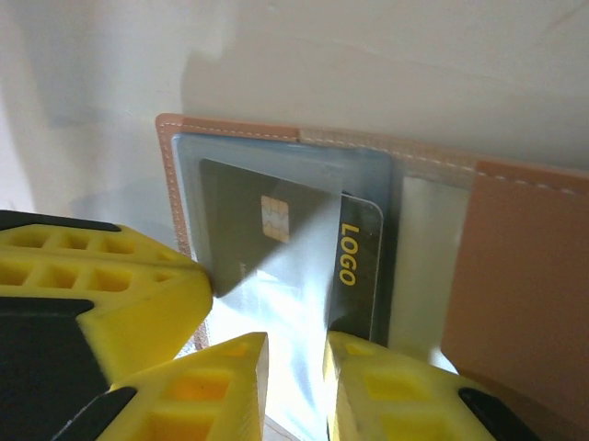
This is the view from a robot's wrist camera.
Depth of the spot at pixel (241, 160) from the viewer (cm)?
11.3 centimetres
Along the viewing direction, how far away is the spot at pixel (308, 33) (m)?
0.080 metres
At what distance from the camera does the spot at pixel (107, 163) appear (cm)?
17.2 centimetres
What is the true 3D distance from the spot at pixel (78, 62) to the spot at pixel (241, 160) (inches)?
4.0 inches
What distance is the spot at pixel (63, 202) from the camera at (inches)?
9.5 inches
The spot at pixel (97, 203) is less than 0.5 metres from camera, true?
yep
